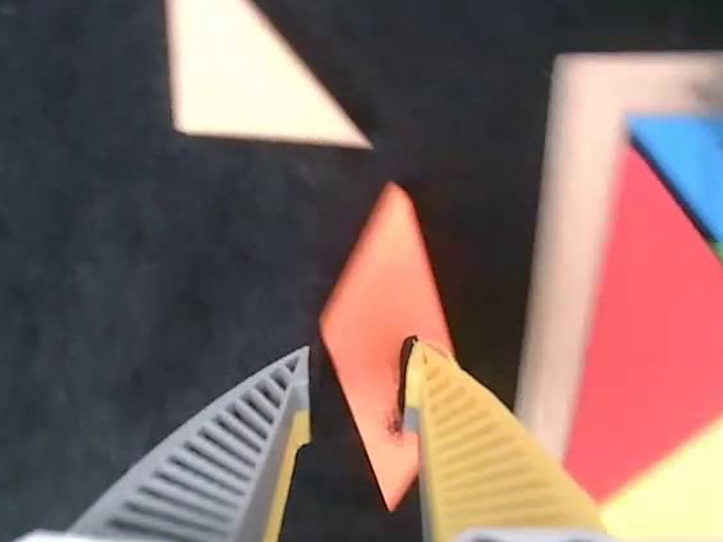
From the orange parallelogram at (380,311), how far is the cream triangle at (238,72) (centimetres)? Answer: I get 5.9 centimetres.
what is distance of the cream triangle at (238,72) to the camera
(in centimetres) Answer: That's 11.4 centimetres.
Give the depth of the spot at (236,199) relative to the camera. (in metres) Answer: 0.123 metres.
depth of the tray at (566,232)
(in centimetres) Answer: The depth is 12.9 centimetres.
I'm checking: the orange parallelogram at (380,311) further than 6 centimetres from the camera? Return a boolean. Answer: true
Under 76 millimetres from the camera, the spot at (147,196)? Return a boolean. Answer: false
